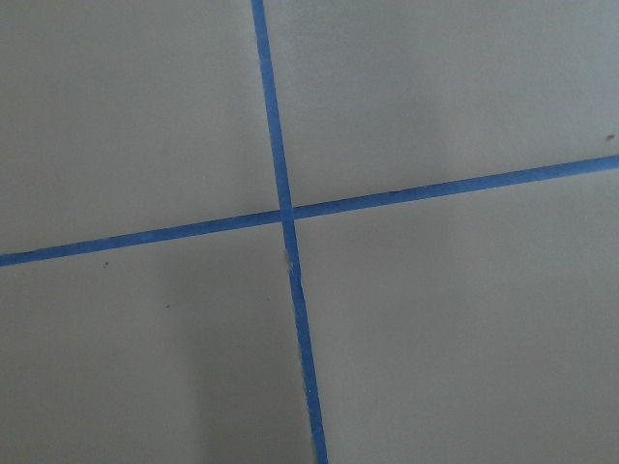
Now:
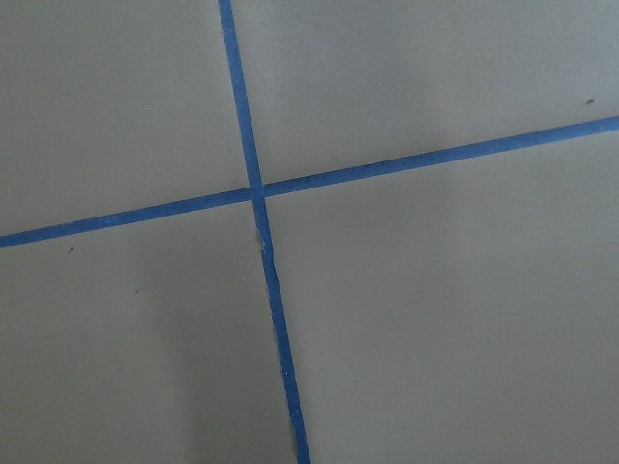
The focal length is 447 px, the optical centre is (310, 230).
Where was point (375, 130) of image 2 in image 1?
[402, 159]
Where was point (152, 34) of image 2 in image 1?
[191, 61]
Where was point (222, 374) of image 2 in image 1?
[248, 389]
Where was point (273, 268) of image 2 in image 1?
[300, 288]
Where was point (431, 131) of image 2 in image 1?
[456, 162]
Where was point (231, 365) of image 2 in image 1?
[257, 381]
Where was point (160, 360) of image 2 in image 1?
[188, 373]
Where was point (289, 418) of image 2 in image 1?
[311, 434]
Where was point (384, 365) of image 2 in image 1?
[405, 386]
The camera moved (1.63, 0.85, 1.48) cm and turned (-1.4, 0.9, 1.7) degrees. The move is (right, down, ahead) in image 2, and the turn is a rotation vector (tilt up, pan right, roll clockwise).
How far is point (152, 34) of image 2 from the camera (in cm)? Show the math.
Match in image 1: (191, 61)
Lens distortion: small
Corrected for the turn = (191, 61) rotated by (1.4, -0.9, -1.7) degrees = (177, 51)
Disparity in x = 177 − 152 = 25 px
Pixels from centre = 177 − 310 = -133 px
Depth = (focal length × move right − pixels from centre × move ahead) ÷ disparity = (447 × 1.63 − (-133) × 1.48) ÷ 25 = (728.61 − (-196.84)) ÷ 25 = 925.45 ÷ 25 = 37.0 cm
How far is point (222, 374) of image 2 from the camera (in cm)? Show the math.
Match in image 1: (248, 389)
Lens distortion: small
Corrected for the turn = (248, 389) rotated by (1.4, -0.9, -1.7) degrees = (246, 379)
Disparity in x = 246 − 222 = 24 px
Pixels from centre = 246 − 310 = -64 px
Depth = (focal length × move right − pixels from centre × move ahead) ÷ disparity = (447 × 1.63 − (-64) × 1.48) ÷ 24 = (728.61 − (-94.72)) ÷ 24 = 823.33 ÷ 24 = 34.3 cm
